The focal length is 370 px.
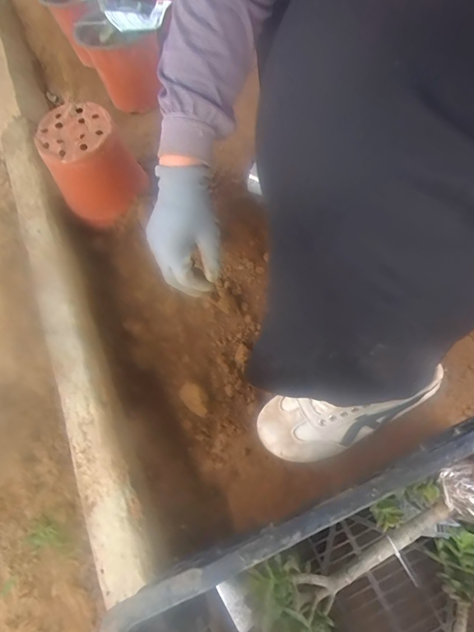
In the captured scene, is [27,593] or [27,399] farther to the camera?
[27,399]

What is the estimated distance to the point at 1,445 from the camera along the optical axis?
577 millimetres

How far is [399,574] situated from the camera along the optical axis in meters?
0.400

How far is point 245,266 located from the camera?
1.922 feet

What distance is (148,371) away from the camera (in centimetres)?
52.3

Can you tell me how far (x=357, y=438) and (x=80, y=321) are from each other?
41.2 centimetres

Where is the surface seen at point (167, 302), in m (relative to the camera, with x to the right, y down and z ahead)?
(-0.110, -0.021, 0.588)

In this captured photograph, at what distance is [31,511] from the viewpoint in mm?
520

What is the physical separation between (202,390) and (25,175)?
50.5cm

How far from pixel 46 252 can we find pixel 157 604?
512mm

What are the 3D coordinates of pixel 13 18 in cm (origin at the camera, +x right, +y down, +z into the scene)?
(-61.1, -81.3, 100.8)

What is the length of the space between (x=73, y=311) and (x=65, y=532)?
1.013 feet

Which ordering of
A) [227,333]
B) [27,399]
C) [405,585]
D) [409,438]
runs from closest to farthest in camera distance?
[405,585]
[409,438]
[227,333]
[27,399]

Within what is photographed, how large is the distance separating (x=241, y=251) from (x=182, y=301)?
12.5cm

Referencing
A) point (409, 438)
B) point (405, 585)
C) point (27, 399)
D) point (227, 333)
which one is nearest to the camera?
point (405, 585)

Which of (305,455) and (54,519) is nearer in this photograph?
(305,455)

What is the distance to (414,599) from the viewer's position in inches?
15.10

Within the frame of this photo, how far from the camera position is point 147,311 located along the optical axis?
0.578 metres

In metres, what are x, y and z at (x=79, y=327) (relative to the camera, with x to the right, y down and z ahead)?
(-0.228, 0.017, 0.534)

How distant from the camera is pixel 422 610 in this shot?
375mm

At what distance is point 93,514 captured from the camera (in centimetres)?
43.4

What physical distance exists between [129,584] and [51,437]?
26.8 centimetres

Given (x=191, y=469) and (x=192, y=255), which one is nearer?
(x=192, y=255)
